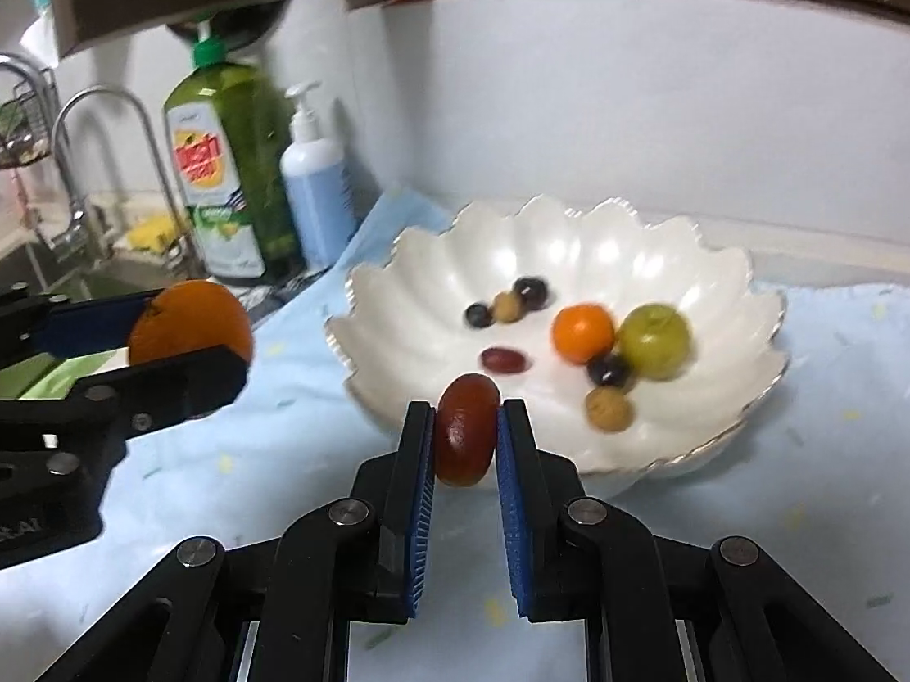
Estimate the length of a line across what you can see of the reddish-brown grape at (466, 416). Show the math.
Physical span ≈ 2.8 cm
Endpoints: (462, 486), (470, 374)
Span in the image = √((470 - 462)² + (486 - 374)²) = 112 px
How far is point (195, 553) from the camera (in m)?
0.060
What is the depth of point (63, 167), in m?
0.555
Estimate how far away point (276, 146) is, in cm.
43.8
